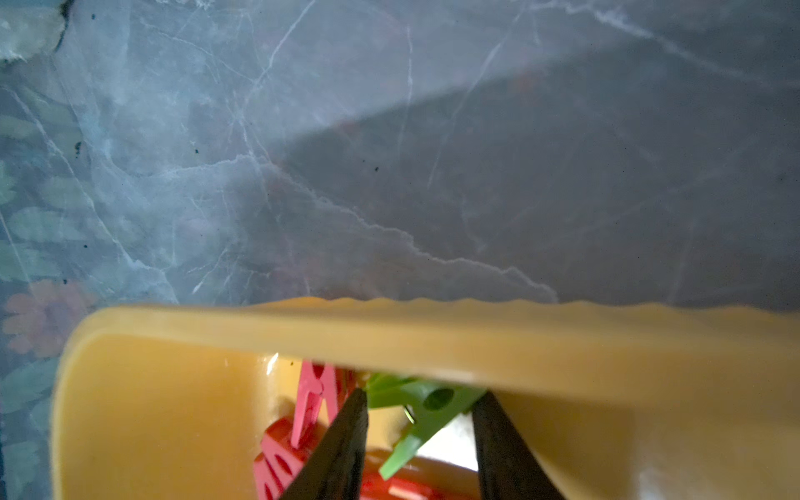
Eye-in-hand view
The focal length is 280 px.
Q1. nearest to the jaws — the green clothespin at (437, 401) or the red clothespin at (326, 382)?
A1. the green clothespin

